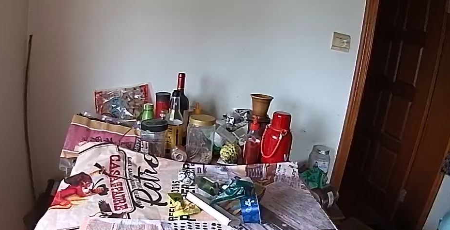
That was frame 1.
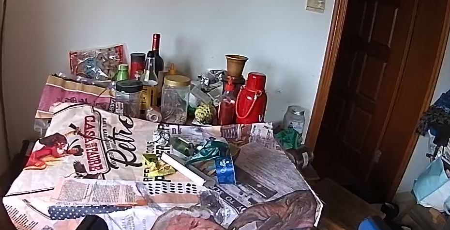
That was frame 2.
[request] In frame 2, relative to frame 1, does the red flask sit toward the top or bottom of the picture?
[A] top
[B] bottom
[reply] [A] top
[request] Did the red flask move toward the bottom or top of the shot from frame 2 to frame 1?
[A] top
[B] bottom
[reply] [B] bottom
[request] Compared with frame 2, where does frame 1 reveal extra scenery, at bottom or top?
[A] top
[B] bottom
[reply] [A] top
